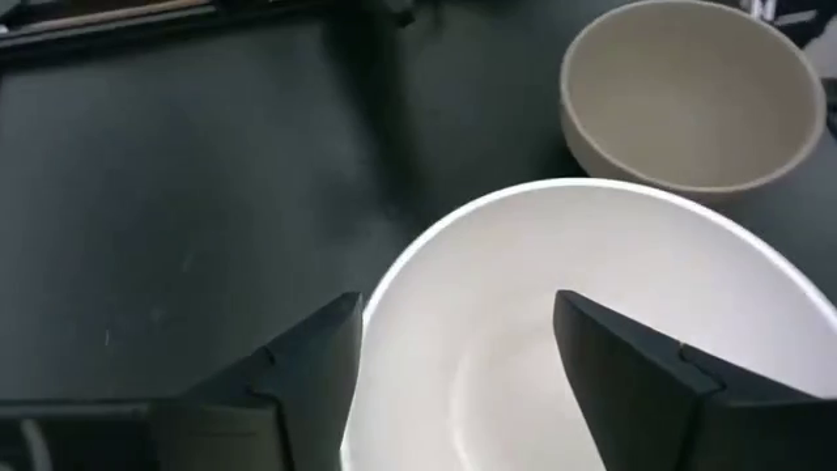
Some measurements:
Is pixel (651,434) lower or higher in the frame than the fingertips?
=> Lower.
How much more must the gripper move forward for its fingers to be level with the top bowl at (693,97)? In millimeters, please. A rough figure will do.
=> Approximately 241 millimetres.
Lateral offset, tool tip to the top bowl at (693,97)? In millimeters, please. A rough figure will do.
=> Right: 195 millimetres.
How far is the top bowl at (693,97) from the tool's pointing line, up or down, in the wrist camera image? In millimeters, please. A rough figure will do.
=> Up: 48 millimetres.
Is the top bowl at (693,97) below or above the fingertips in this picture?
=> Above.
